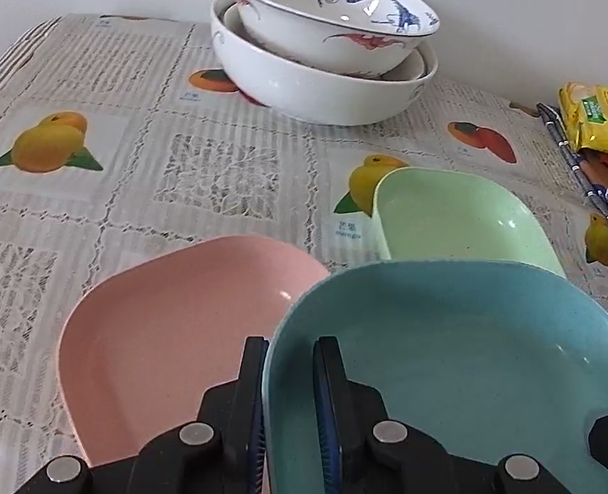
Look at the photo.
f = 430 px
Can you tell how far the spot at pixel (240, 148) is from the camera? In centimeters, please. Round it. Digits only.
30
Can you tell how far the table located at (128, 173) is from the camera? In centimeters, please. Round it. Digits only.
26
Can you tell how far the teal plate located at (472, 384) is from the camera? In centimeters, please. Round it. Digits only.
14
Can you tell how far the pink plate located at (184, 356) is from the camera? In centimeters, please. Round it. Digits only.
20
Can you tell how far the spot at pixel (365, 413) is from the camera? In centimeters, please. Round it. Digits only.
9
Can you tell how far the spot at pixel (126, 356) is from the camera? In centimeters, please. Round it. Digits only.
19
